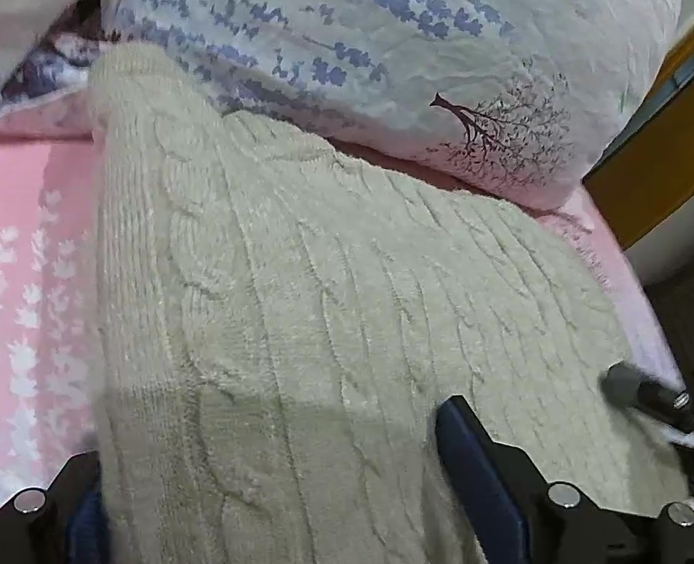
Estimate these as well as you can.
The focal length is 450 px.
Q: In this picture, how far from the camera is the spot at pixel 127,127? Spell it out.
A: Eleven centimetres
Q: Estimate the camera's range to the spot at pixel 330,540. Spell it out.
A: Eight centimetres
Q: Which is at a greater distance from the camera, the spot at pixel 623,244 or the spot at pixel 60,479?
A: The spot at pixel 623,244
Q: If I drew a straight line from the spot at pixel 330,540 to the spot at pixel 60,479, how long would it be? Spell it out.
A: Six centimetres
Q: Please give distance of the spot at pixel 503,135 from the spot at pixel 452,164. Spell it out.
A: Four centimetres
Q: How far back from the lens is the spot at pixel 452,164? Spell it out.
A: Twenty-six centimetres
Q: How far into the scene is the spot at pixel 257,347, counting from the camera? Spell it out.
A: Ten centimetres
Q: Say how far the spot at pixel 257,347 is from the spot at pixel 623,244. Spell it out.
A: One hundred seventy-one centimetres
